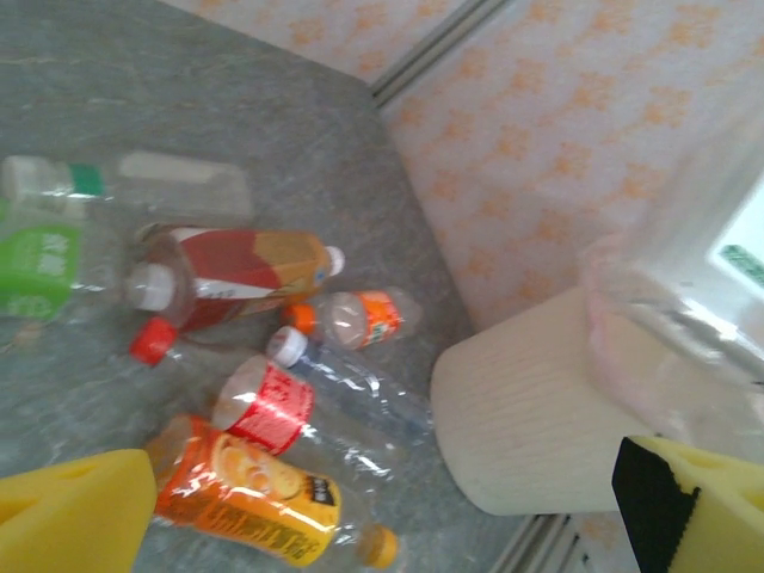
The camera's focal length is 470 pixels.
Tell me how long the red cap at pixel [158, 337] is, end to end. Round it. -> 3 centimetres
Looking at the picture, what's the actual width of the red cap at pixel [158, 337]? Round it. -> 2 centimetres
What's the range from the camera to the red cap at pixel [158, 337]? Round it. -> 30 centimetres
Could you estimate how far the red label at pixel [271, 423] is from the camera? Round it. -> 33 centimetres
If you stretched a string from the red label at pixel [271, 423] straight to the red cap at pixel [158, 337], how long would it be? Round it. -> 10 centimetres
